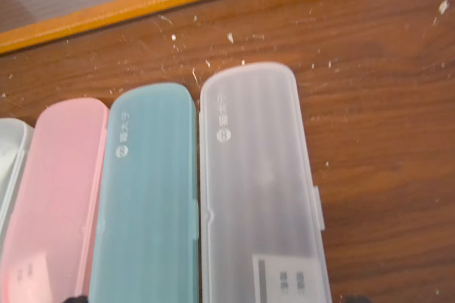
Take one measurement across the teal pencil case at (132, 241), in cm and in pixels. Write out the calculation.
Real span ≈ 7.8 cm
Opposite edges: (95, 241), (198, 243)
Span in the image = sqrt((198 - 95)^2 + (243 - 241)^2) = 103 px
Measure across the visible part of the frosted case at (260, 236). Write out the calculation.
Real span ≈ 7.7 cm
Opposite edges: (201, 245), (320, 229)
Span in the image = sqrt((320 - 201)^2 + (245 - 229)^2) = 120 px
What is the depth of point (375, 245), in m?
0.17
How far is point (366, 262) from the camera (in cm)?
17.3
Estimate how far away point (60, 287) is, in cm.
19.6
